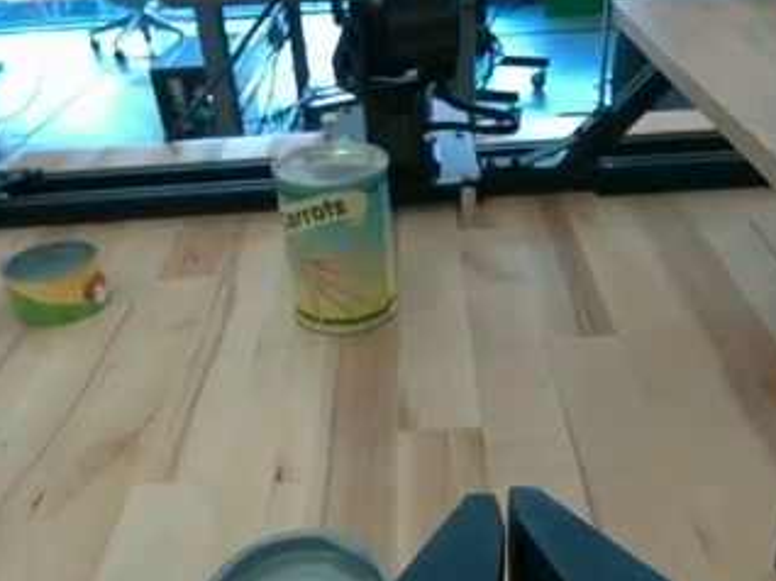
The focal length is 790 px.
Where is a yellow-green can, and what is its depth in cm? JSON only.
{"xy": [333, 174], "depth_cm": 44.4}
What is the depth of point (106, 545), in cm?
35.6
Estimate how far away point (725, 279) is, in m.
0.52
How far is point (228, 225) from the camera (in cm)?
62.8
